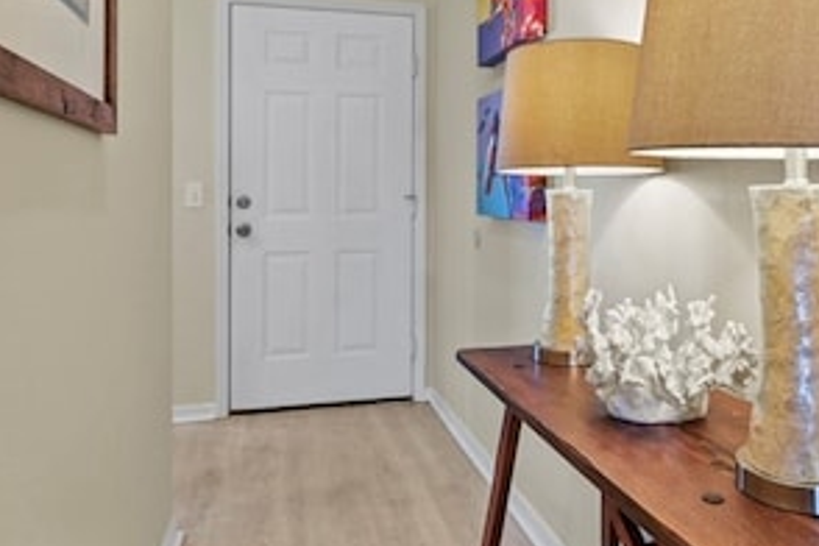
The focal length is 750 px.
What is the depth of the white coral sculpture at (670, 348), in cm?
111.9
